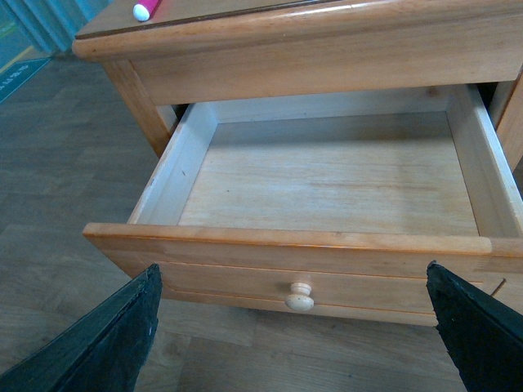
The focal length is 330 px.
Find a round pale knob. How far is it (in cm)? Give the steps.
Position in the image: (298, 300)
Edges: (299, 282), (299, 310)
Span in pixels = 310 − 282 = 28 px
Actual span ≈ 2.4 cm
Depth = focal length × actual span ÷ span in pixels = 330 × 2.4 ÷ 28 = 28.3 cm
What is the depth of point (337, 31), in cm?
27.6
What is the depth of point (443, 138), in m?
0.404
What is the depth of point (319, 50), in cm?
29.7
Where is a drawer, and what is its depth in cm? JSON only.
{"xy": [337, 192], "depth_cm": 38.8}
